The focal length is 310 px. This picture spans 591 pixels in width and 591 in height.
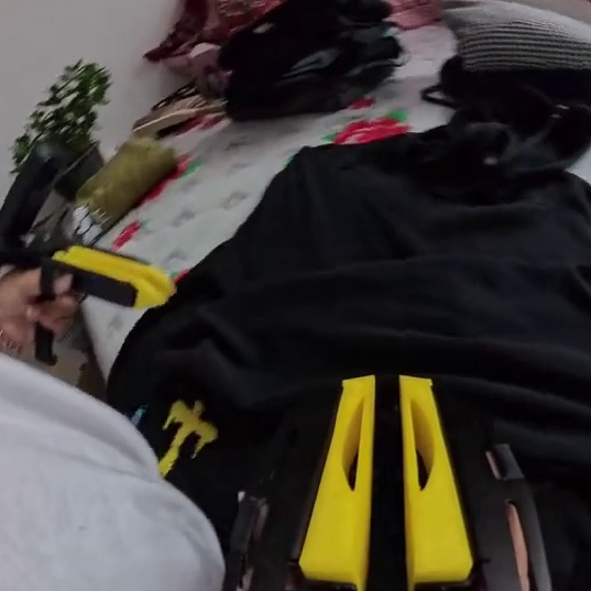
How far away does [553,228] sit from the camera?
29.6 cm

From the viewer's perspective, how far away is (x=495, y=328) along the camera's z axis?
0.242 meters

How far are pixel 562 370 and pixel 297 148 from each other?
63.0 centimetres

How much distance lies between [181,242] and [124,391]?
303 mm

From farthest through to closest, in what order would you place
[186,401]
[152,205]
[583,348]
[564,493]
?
[152,205], [186,401], [583,348], [564,493]

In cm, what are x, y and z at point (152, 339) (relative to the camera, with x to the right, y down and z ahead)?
(-19.9, 5.0, 41.3)

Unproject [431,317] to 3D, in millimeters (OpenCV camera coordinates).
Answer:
(127, 17, 272)

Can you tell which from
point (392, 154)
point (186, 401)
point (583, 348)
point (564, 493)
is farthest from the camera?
point (392, 154)

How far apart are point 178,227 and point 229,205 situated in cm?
11.9

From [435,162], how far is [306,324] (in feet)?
1.001

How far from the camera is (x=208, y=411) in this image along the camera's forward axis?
1.026ft

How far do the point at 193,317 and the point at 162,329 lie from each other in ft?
0.205

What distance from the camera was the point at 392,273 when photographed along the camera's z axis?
0.323m

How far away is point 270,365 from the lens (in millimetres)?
311

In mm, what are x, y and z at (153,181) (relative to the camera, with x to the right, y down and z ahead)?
(-397, -329, 826)

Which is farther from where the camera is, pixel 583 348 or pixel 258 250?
pixel 258 250

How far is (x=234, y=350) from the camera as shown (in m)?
0.337

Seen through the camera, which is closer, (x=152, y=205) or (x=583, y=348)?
(x=583, y=348)

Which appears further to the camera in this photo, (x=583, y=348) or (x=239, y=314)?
(x=239, y=314)

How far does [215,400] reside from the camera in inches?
12.28

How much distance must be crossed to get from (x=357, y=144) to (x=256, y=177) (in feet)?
0.677

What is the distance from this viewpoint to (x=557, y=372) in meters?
0.190

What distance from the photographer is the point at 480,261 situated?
0.297 meters
